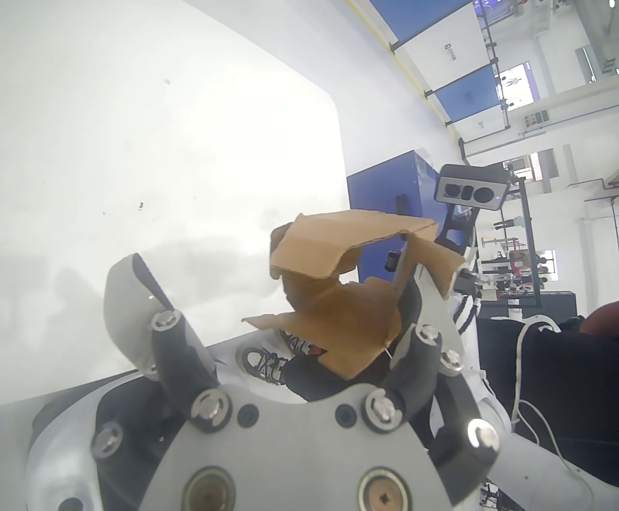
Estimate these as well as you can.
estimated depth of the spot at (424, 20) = 2667 mm
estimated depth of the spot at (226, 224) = 395 mm
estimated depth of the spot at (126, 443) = 61 mm
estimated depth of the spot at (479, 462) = 58 mm
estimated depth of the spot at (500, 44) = 3930 mm
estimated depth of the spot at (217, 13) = 1292 mm
